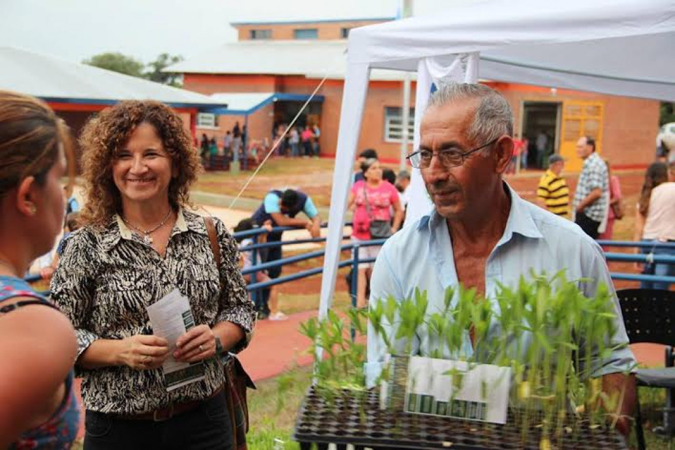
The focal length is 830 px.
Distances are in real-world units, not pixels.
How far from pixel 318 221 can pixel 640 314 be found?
4.70m

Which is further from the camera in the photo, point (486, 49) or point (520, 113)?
point (520, 113)

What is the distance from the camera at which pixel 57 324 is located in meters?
1.49

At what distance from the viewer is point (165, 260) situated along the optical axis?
9.29ft

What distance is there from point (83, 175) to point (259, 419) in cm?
309

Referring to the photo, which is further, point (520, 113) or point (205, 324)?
point (520, 113)

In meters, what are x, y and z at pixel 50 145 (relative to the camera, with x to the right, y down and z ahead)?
(-0.55, -0.15, 1.58)

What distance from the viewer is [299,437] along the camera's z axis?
1.63 m

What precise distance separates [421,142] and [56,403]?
1230 millimetres

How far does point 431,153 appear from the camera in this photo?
2338mm

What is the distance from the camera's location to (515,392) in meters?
1.73

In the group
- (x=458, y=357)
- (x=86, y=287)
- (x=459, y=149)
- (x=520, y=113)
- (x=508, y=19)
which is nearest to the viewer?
(x=458, y=357)

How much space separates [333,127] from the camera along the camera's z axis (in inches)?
1601

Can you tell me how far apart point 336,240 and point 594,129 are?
34.6m

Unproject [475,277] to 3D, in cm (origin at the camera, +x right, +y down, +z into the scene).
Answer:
(39, 15, 239)

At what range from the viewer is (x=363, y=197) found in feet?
32.1

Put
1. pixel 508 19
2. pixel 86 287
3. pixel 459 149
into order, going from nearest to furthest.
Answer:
1. pixel 459 149
2. pixel 86 287
3. pixel 508 19

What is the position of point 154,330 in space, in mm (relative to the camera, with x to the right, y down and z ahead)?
(-589, 338, 2680)

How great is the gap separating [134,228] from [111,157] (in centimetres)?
27

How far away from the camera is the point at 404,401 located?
1736 millimetres

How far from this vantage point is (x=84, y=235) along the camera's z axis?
2818 mm

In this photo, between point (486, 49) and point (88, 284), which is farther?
point (486, 49)

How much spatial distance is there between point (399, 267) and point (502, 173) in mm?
411
